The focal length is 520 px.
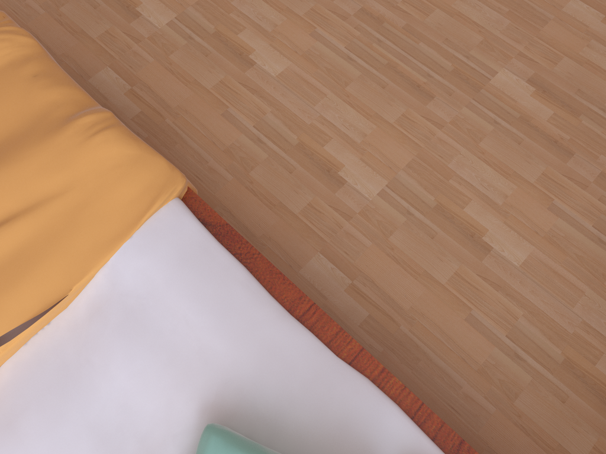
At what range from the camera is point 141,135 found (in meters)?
1.39

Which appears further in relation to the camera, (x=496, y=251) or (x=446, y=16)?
(x=446, y=16)

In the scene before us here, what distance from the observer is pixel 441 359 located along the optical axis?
116cm

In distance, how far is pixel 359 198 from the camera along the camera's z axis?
4.31 feet

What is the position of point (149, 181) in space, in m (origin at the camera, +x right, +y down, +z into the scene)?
(-0.28, -0.08, 0.97)

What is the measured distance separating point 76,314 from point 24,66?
0.55m

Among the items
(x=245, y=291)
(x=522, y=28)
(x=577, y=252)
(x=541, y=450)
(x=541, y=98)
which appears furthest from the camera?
(x=522, y=28)

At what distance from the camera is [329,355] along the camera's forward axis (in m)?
0.87

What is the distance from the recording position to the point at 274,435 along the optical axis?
809 millimetres

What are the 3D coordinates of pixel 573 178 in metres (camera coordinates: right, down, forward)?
(0.69, -0.12, 1.34)

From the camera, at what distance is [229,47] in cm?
151

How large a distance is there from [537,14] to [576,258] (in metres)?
0.77

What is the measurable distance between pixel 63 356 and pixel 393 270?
0.72 m

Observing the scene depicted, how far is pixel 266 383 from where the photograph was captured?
835 millimetres

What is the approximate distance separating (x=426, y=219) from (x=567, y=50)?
2.28 ft

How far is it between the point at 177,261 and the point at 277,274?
0.18 metres

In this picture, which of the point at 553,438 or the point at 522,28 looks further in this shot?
the point at 522,28

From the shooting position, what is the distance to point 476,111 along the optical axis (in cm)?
142

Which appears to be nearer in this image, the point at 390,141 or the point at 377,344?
the point at 377,344

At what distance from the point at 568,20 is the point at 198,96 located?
3.62 ft

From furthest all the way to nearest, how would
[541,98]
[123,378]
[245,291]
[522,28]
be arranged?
[522,28] > [541,98] > [245,291] > [123,378]

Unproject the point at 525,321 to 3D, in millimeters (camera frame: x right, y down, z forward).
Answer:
(506, 216, 1191)

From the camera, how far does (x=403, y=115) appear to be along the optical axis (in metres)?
1.41
